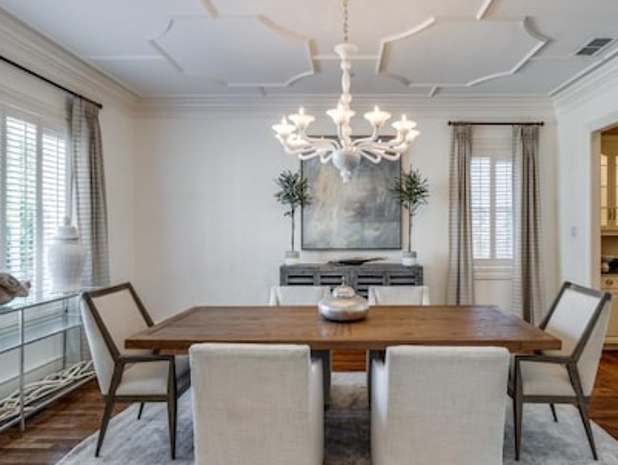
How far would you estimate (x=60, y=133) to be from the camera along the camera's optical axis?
157 inches

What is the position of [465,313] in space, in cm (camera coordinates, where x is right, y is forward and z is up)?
(103, 274, -53)

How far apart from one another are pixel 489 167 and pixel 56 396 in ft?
15.3

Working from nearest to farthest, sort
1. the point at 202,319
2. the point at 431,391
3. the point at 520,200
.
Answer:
the point at 431,391 < the point at 202,319 < the point at 520,200

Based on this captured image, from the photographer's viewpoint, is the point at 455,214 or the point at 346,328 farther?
the point at 455,214

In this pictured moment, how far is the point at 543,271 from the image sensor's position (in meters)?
4.69

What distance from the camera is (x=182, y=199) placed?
206 inches

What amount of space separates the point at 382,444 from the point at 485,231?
3614 mm

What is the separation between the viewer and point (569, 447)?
8.05 feet

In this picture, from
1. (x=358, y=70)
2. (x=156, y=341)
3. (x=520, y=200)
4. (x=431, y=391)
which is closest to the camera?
(x=431, y=391)

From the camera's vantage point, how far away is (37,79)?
145 inches

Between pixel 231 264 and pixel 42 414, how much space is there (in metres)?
2.34

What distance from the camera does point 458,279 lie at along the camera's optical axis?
4.73 metres

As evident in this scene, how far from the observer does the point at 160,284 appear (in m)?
5.29

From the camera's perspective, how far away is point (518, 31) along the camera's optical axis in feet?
10.0

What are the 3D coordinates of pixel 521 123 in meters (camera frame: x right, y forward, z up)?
(2.46, 4.73, 1.25)

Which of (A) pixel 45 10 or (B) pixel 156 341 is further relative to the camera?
(A) pixel 45 10

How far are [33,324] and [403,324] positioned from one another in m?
2.96

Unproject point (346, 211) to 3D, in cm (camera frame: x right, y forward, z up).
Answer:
(46, 496, 24)

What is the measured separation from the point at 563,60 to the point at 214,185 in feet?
12.5

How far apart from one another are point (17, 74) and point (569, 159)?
16.9 ft

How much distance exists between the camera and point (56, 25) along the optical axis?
10.8 feet

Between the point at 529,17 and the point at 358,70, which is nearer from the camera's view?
the point at 529,17
